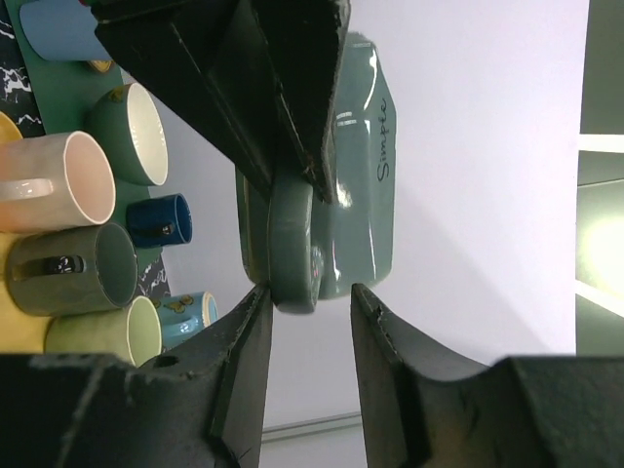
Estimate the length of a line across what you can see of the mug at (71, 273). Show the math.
True size ≈ 8.0 cm
Edge pixels: (64, 231), (78, 313)
Apparent size = √((78 - 64)² + (313 - 231)²) = 83 px
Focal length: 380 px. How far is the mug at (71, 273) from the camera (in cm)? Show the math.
Depth = focal length · true size / apparent size = 380 · 8.0 / 83 = 36.6 cm
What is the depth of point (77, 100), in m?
0.527
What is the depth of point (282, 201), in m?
0.132
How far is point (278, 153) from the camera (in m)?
0.139
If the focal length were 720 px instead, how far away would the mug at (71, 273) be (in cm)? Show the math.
Depth = focal length · true size / apparent size = 720 · 8.0 / 83 = 69.4 cm
